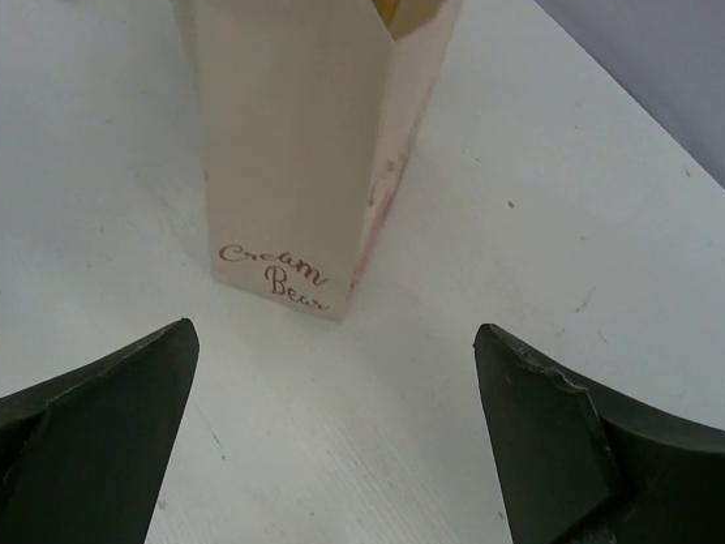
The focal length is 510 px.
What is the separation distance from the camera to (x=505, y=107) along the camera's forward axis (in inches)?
20.93

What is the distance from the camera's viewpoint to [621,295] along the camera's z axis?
45.5cm

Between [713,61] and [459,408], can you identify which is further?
[713,61]

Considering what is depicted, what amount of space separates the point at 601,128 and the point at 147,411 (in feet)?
1.803

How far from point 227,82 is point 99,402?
0.179 metres

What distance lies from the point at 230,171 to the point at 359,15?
0.467 ft

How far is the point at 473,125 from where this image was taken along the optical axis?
0.515 m

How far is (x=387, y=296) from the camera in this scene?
423 millimetres

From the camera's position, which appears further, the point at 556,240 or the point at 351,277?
the point at 556,240

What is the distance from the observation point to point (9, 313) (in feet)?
1.228

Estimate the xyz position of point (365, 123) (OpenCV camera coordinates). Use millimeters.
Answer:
(1, -63, 218)

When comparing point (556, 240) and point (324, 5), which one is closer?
point (324, 5)

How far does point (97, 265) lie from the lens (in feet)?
1.312

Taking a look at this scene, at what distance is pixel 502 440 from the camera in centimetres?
12.4

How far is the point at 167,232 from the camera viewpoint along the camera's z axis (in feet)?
1.378

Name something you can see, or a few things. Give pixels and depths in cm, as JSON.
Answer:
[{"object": "cream boxy paper bag", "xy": [284, 128], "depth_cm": 24.3}]

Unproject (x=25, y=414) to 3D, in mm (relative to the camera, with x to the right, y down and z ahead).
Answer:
(-53, 23, 79)

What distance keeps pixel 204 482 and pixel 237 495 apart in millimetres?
25
